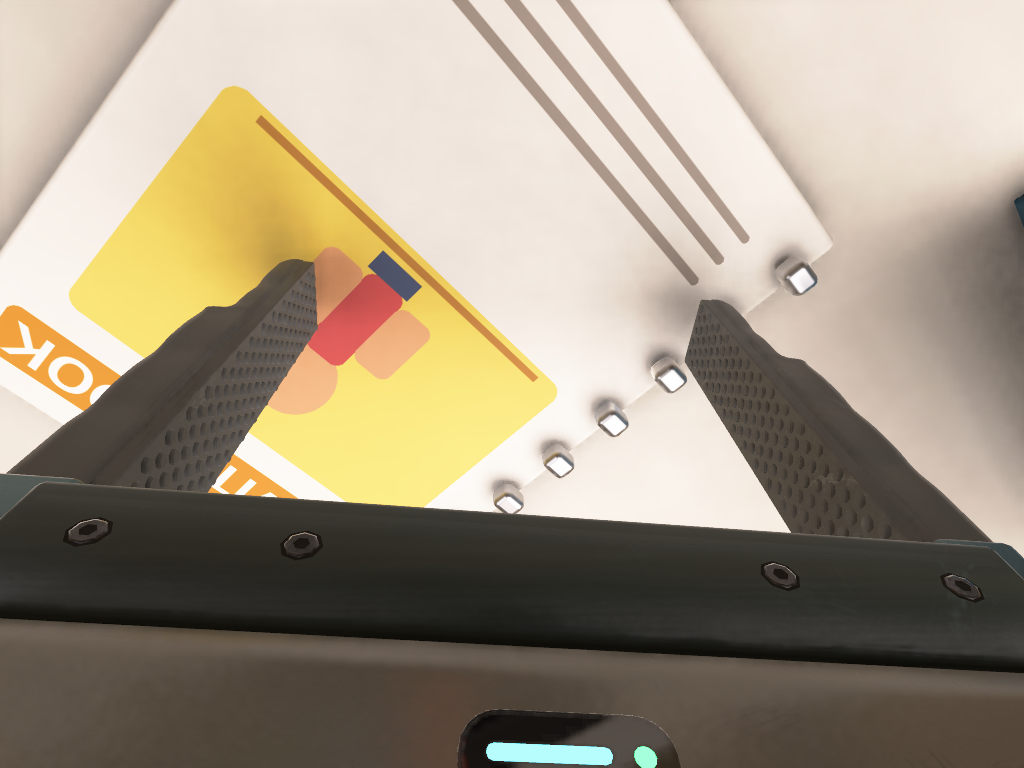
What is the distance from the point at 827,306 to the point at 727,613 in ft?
0.683

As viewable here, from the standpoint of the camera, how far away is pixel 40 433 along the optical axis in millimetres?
255

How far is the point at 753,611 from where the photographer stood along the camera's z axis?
0.228 feet

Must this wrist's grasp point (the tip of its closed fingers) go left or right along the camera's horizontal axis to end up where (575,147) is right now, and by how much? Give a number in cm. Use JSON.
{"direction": "right", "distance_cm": 2.2}

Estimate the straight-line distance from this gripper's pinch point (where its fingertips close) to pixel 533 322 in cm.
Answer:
1.8

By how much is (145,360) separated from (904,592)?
5.50 inches

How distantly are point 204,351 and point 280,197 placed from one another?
0.086 m

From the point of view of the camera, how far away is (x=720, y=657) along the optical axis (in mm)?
65

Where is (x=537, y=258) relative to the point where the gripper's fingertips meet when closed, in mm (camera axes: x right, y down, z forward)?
(10, -20, 5)

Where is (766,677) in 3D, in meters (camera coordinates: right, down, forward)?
(0.026, 0.030, 0.061)

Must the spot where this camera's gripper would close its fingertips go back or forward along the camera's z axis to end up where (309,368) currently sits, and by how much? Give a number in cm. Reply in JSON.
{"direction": "forward", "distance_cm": 2.1}

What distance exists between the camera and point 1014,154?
8.52 inches

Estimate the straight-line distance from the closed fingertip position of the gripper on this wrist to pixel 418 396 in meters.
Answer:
0.054

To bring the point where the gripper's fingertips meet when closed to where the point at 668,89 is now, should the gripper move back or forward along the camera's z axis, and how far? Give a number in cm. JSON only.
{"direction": "back", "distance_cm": 1.9}

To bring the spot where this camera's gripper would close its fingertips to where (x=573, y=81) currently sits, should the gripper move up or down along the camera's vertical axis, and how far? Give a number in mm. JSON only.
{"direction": "up", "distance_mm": 69}

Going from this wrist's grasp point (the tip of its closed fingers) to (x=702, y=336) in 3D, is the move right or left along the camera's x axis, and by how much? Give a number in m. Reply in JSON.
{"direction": "right", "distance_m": 0.065}

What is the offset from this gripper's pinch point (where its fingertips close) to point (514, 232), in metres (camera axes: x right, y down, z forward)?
(0.002, -0.028, 0.000)

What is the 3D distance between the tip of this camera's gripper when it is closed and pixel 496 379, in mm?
35

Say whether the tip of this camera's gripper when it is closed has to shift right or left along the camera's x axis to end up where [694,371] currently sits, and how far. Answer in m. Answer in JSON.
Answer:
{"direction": "right", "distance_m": 0.063}

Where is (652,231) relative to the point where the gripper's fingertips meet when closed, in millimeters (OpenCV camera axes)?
(50, -29, 2)
